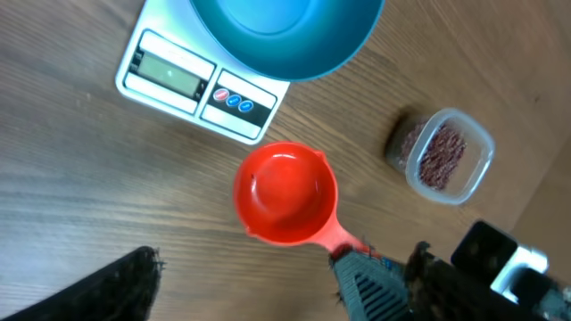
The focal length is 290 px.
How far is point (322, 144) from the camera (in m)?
0.387
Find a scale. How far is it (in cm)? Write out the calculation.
Pixel: (181, 76)
Edge pixels: (131, 38), (282, 99)
Apparent size = sqrt((282 - 131)^2 + (99 - 38)^2) = 163 px
Actual size: about 15.1 cm
Distance from the camera = focal length * actual size / apparent size = 290 * 15.1 / 163 = 26.9 cm
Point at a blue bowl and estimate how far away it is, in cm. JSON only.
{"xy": [294, 38], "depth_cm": 27.9}
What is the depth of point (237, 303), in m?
0.411
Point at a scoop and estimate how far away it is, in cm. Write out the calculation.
Pixel: (284, 182)
Edge pixels: (246, 231), (337, 188)
Apparent size = sqrt((337 - 246)^2 + (231 - 188)^2) = 101 px
Actual size: about 6.1 cm
Distance from the camera = focal length * actual size / apparent size = 290 * 6.1 / 101 = 17.5 cm
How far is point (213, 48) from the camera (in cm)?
27.1
